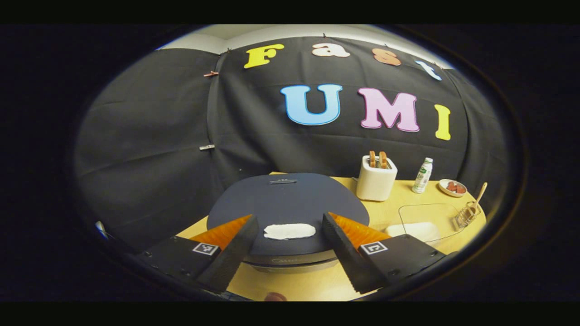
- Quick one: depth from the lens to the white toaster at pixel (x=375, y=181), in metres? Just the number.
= 0.435
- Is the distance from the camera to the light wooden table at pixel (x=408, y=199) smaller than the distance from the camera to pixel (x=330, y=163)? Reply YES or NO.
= YES.
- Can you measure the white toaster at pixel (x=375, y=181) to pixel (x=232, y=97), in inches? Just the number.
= 36.4
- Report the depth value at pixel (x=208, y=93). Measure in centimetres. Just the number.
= 79.2
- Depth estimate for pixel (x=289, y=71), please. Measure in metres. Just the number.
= 0.654
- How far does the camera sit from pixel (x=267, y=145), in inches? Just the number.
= 33.0
